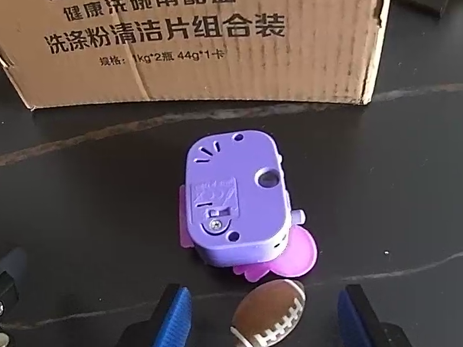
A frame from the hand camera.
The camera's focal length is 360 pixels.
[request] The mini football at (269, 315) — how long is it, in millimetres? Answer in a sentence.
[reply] That's around 33 millimeters.
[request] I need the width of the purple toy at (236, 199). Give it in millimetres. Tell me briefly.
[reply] Best guess: 40 millimeters.
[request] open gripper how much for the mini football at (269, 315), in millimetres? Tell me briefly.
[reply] Best guess: 21 millimeters.
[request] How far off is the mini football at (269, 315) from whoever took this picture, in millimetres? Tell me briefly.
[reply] Close to 121 millimeters.
